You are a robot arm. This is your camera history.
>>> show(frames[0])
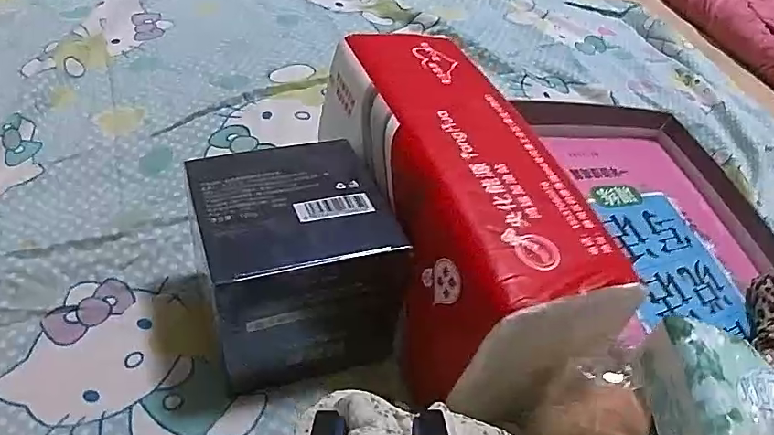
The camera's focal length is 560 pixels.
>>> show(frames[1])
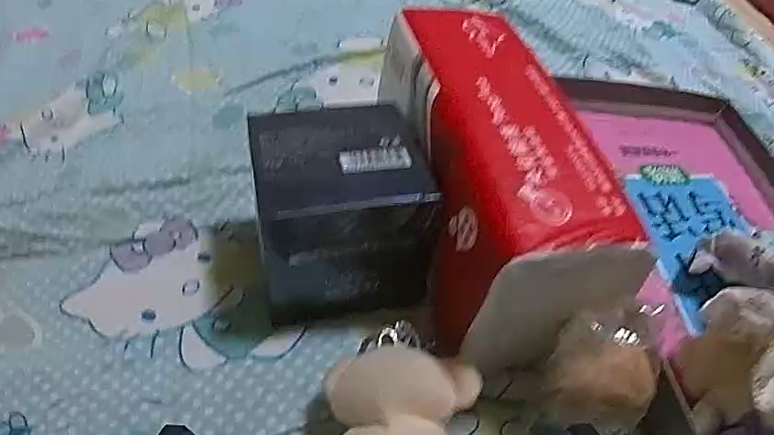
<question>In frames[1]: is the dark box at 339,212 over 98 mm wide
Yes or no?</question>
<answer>no</answer>
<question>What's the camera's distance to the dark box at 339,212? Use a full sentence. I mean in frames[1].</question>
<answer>Along the camera's viewing axis, the dark box at 339,212 is 216 mm out.</answer>
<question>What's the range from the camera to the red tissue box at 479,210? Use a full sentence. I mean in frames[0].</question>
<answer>Measured from the camera, the red tissue box at 479,210 is 194 mm away.</answer>
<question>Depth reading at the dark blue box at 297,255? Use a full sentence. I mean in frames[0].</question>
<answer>The depth of the dark blue box at 297,255 is 192 mm.</answer>
